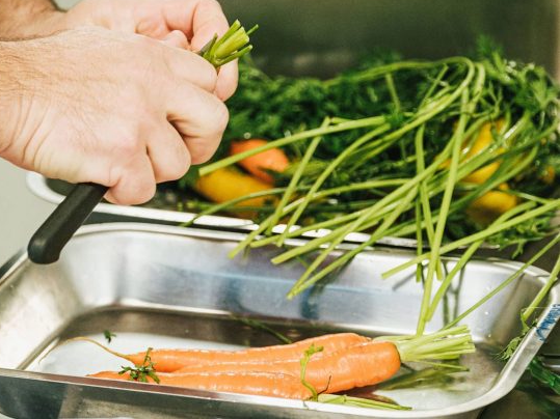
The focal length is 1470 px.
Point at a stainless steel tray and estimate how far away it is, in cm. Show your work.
Position in the image: (176, 216)
Opposite edges: (29, 188), (416, 247)
Span in the image = √((416 - 29)² + (247 - 188)²) = 391 px
True span ≈ 25.3 cm
Distance = focal length × true span / span in the image = 1470 × 25.3 / 391 = 95.1 cm
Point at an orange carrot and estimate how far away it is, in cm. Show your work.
Position in the image: (243, 356)
Opposite edges: (106, 350), (368, 339)
Span in the image = √((368 - 106)² + (350 - 339)²) = 262 px
True span ≈ 14.5 cm
Distance = focal length × true span / span in the image = 1470 × 14.5 / 262 = 81.4 cm
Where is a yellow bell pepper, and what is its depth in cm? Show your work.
Position in the image: (232, 187)
Opposite edges: (195, 183), (273, 197)
Span in the image = √((273 - 195)² + (197 - 183)²) = 79 px
True span ≈ 5.4 cm
Distance = focal length × true span / span in the image = 1470 × 5.4 / 79 = 100.5 cm
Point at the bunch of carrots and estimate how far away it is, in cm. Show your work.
Position in the image: (294, 364)
Opposite edges: (95, 376), (472, 352)
Span in the image = √((472 - 95)² + (376 - 352)²) = 378 px
True span ≈ 20.5 cm
Distance = focal length × true span / span in the image = 1470 × 20.5 / 378 = 79.7 cm
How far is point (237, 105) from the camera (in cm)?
104.8
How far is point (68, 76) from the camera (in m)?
0.730
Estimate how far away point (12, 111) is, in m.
0.715
